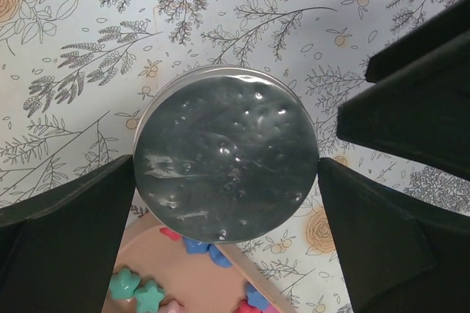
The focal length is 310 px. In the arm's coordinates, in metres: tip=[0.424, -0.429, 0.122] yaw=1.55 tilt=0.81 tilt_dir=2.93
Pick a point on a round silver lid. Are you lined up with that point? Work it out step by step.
Round silver lid: at (225, 150)
Spot straight below the gripper: (226, 164)
Offset right in the image ≈ -0.003 m
Offset up in the image ≈ 0.009 m
Image right, in the arm's axes = (cos(yaw), sin(yaw)) = (cos(1.55), sin(1.55)) = (0.021, 1.000)
Image up, in the arm's axes = (-sin(yaw), cos(yaw)) = (-1.000, 0.021)
Move = offset right × image right + offset up × image up = -0.003 × (0.021, 1.000) + 0.009 × (-1.000, 0.021) = (-0.009, -0.003) m
Target = tip + move = (0.424, -0.429) + (-0.009, -0.003) = (0.415, -0.432) m
Distance to move = √((-0.009)² + (-0.003)²) = 0.009 m
Lined up (within 0.02 m)? 0.009 < 0.02, so yes
